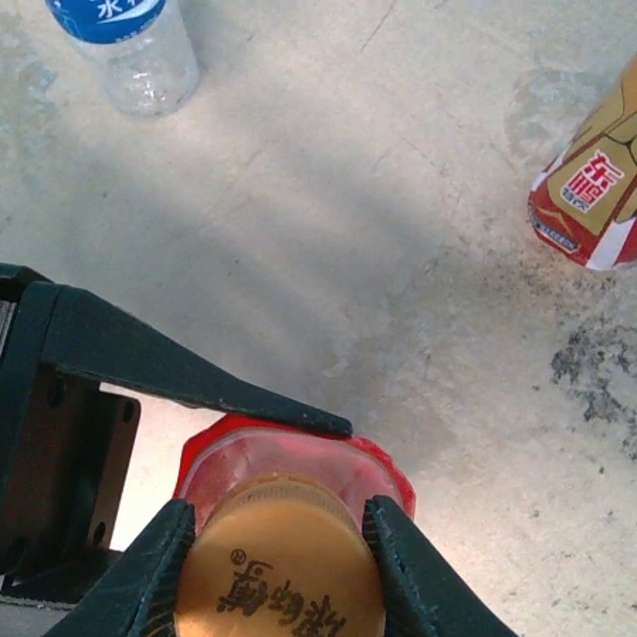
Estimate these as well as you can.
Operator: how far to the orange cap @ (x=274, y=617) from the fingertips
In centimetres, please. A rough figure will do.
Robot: roughly 2cm
